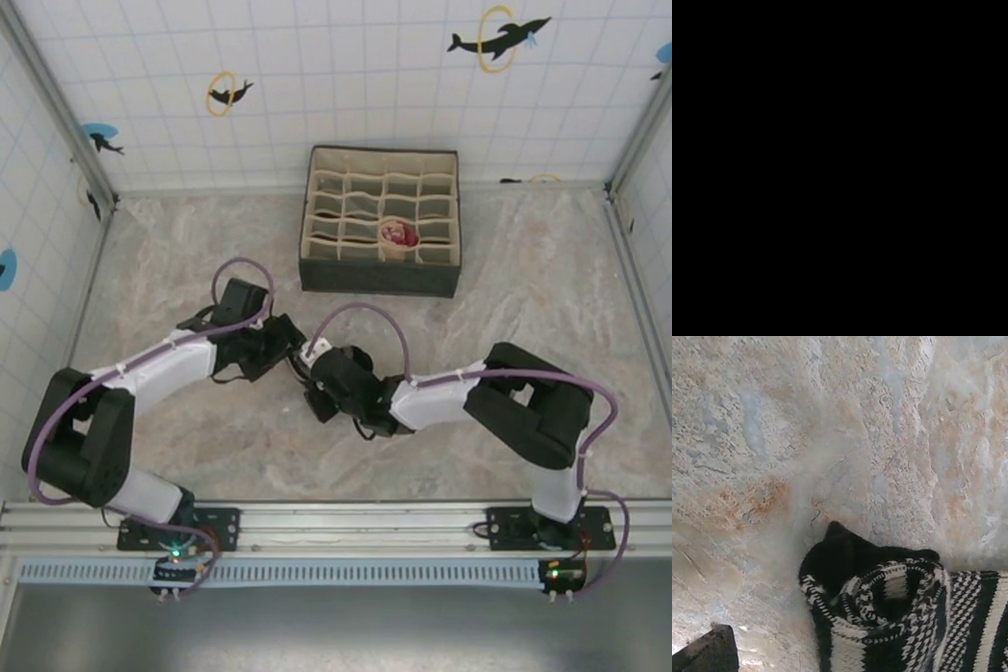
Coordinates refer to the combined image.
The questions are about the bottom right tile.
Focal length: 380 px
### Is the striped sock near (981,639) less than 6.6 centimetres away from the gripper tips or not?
No.

